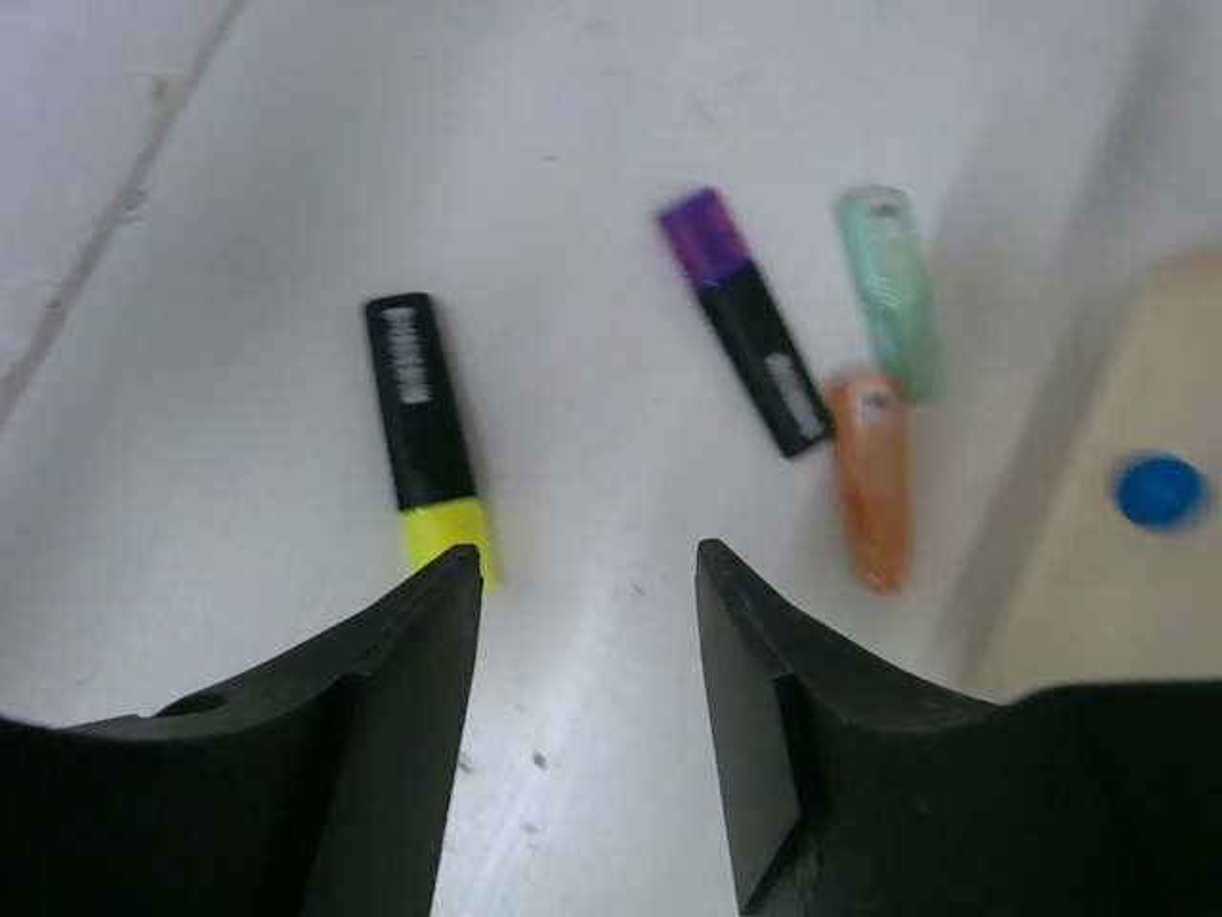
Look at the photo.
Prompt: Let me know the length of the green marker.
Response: 3.4 inches.

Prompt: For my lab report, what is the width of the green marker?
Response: 1.1 inches.

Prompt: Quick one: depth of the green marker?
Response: 11.4 inches.

